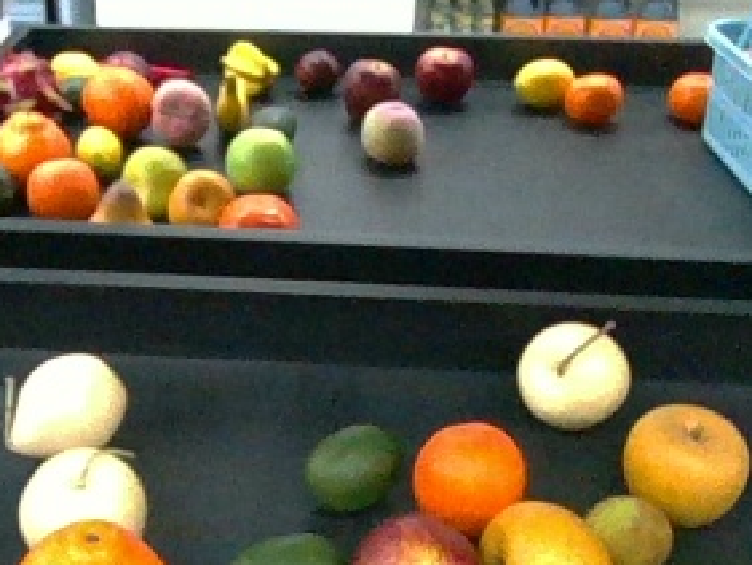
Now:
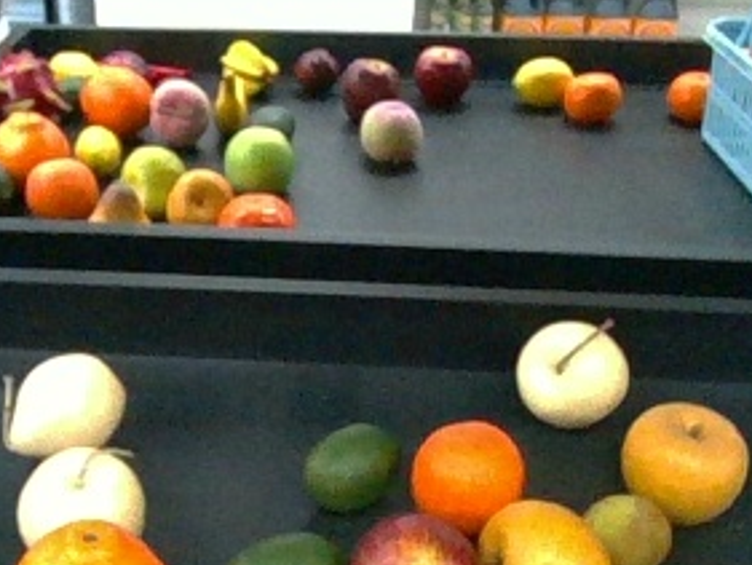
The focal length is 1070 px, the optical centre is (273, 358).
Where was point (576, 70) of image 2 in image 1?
[577, 72]
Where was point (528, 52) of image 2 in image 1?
[529, 53]
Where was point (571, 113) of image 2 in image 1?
[572, 114]
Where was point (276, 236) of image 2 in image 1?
[278, 237]
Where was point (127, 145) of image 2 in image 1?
[128, 146]
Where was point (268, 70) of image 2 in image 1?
[270, 71]
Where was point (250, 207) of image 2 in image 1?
[251, 208]
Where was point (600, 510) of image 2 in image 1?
[602, 511]
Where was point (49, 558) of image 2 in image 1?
[51, 558]
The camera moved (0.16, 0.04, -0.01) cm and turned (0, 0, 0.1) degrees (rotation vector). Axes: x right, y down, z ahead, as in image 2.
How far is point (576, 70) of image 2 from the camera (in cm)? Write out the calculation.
Same point in image 1: (577, 72)
Lens distortion: small
Without the rotation = (577, 72) rotated by (0, 0, -0.1) degrees = (577, 71)
Shift in x = 577 - 576 = 1 px, too small to triangulate
Depth by eye ≈ 194.2 cm
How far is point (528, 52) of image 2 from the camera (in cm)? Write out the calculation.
Same point in image 1: (529, 53)
Lens distortion: small
Without the rotation = (529, 53) rotated by (0, 0, -0.1) degrees = (528, 53)
Shift in y = 53 - 52 = 1 px, too small to triangulate
Depth by eye ≈ 194.1 cm
